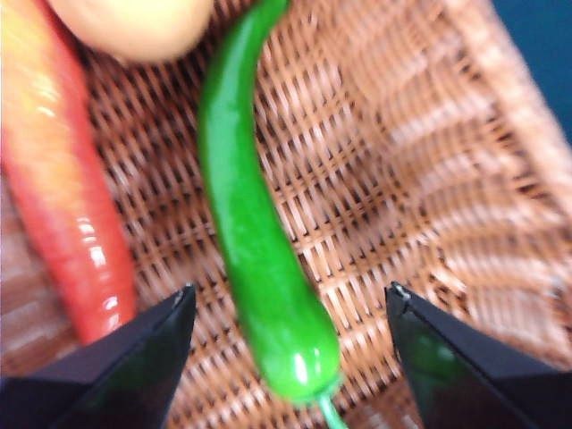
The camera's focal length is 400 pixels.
Taking depth into account, what's the distance between the round orange fruit at x=134, y=22 and the point at x=243, y=151? (in m) Format: JSON
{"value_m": 0.056}

depth of the round orange fruit at x=134, y=22
(in m) Format: JSON
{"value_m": 0.137}

What's the distance between the long red-orange vegetable at x=67, y=197 and the pepper at x=255, y=232? (in m) Format: JSON
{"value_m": 0.066}

What distance separates the long red-orange vegetable at x=67, y=197 from the camera? (in m) Format: JSON
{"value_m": 0.143}

For the log: distance between the point at x=79, y=337 and the point at x=254, y=38? (in m) Format: JSON
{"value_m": 0.134}

